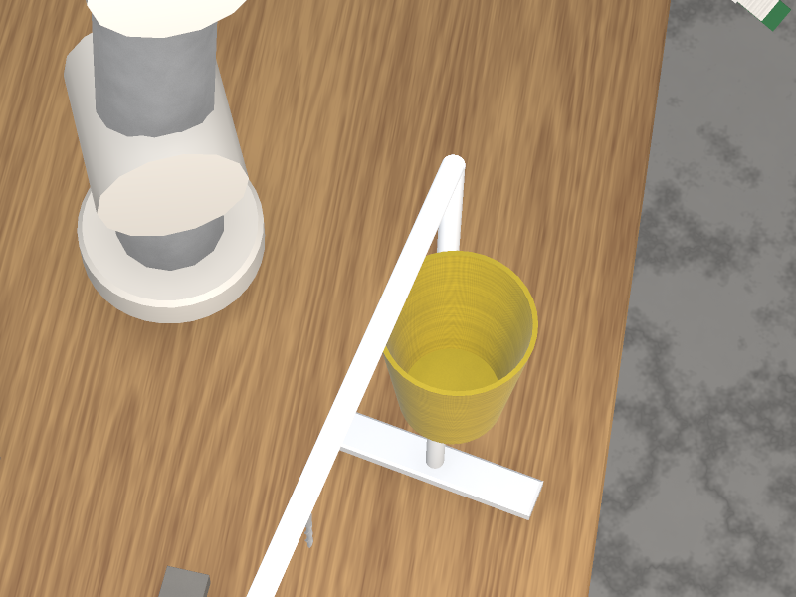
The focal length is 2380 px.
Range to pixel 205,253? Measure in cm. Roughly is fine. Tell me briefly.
It's about 179 centimetres away.
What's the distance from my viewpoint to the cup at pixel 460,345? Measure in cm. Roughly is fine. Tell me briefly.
Maybe 144 centimetres.
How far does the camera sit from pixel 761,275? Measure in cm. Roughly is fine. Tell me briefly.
It's 286 centimetres away.
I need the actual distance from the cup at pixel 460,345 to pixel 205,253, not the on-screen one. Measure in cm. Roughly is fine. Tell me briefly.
It's about 41 centimetres.
